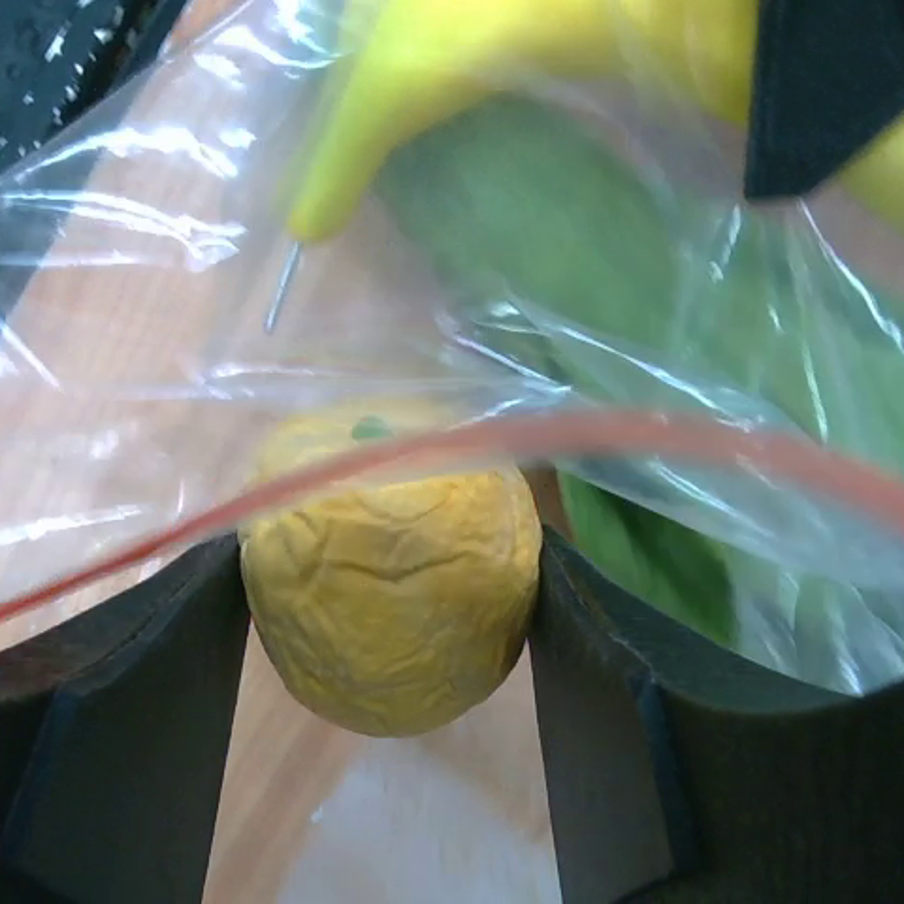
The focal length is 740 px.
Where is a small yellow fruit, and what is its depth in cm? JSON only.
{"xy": [392, 594], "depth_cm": 11.0}
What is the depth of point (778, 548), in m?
0.183
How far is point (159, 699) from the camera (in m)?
0.091
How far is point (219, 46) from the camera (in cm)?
19.7
